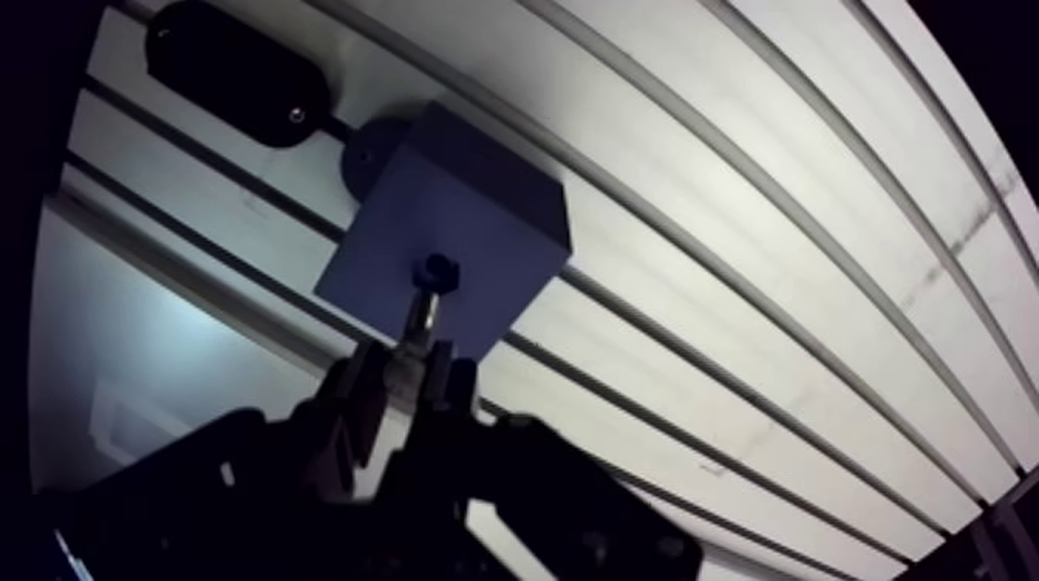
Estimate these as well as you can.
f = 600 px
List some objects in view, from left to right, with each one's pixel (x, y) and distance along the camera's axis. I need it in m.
- black oblong plate: [201, 53], 0.229 m
- dark blue round disc: [368, 150], 0.258 m
- blue box: [449, 189], 0.205 m

